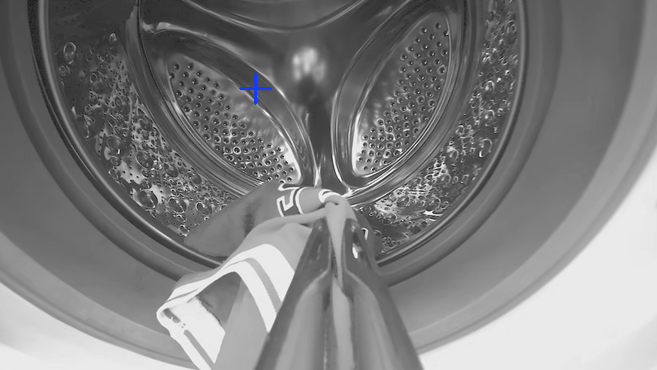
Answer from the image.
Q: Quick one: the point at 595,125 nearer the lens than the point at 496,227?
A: yes
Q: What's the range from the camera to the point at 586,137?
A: 118 millimeters
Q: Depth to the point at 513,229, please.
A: 151 millimeters
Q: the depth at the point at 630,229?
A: 146 millimeters
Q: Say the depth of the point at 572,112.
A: 120 millimeters
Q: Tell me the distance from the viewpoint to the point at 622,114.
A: 104 millimeters
